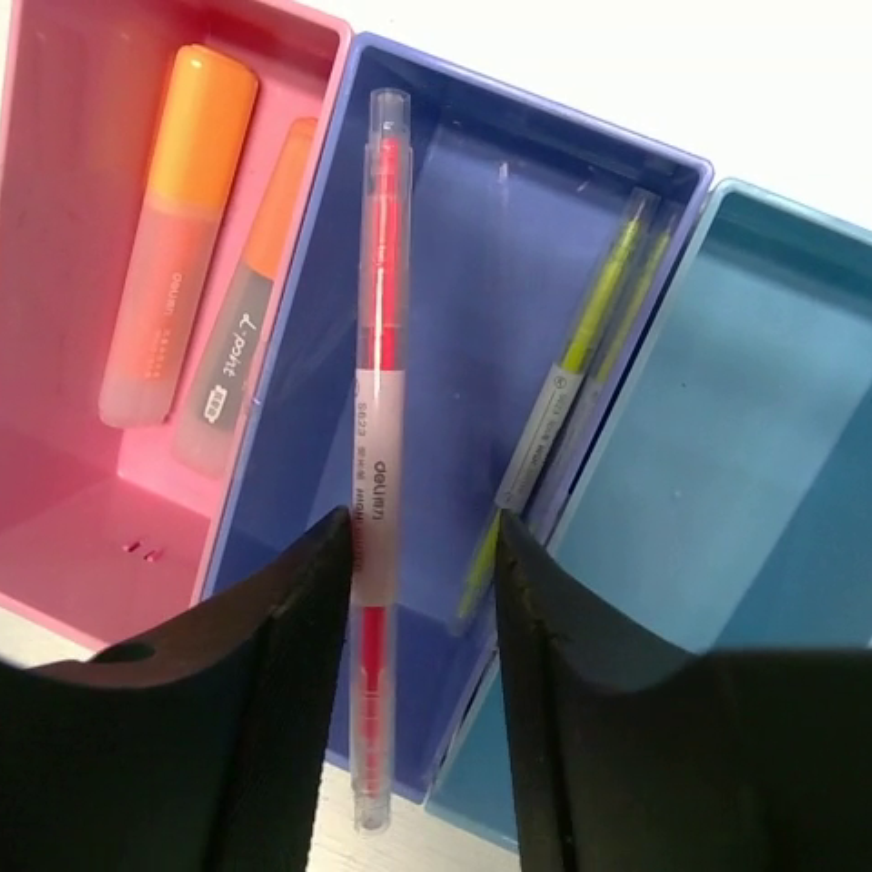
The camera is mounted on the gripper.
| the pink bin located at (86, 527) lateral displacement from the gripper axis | 4.4 inches to the left |
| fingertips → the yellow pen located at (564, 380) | 3.2 inches |
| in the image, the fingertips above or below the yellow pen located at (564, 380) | below |
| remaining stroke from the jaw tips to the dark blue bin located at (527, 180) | 4.2 inches |
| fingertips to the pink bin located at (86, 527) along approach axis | 1.7 inches |
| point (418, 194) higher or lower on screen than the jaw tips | higher |
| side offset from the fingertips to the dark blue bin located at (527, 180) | 1.1 inches to the right |
